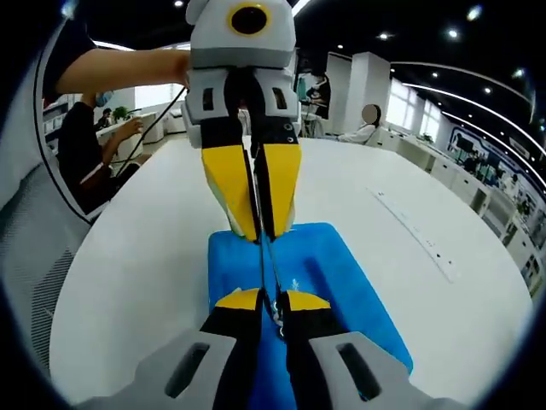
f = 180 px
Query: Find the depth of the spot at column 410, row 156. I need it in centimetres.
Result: about 215.5 centimetres
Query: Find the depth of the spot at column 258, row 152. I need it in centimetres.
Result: about 9.6 centimetres
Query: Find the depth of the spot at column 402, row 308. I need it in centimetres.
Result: about 14.6 centimetres
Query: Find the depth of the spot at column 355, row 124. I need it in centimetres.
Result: about 338.3 centimetres
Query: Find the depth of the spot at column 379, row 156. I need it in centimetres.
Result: about 69.0 centimetres
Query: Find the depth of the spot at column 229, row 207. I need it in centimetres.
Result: about 8.0 centimetres
